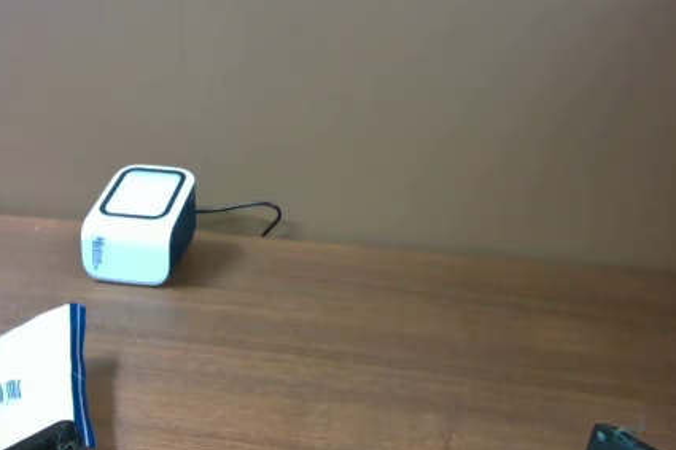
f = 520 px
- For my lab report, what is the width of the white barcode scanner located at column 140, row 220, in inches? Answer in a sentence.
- The real width of the white barcode scanner located at column 140, row 220 is roughly 4 in.
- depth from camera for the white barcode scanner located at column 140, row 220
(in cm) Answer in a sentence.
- The estimated depth of the white barcode scanner located at column 140, row 220 from the camera is 50 cm.
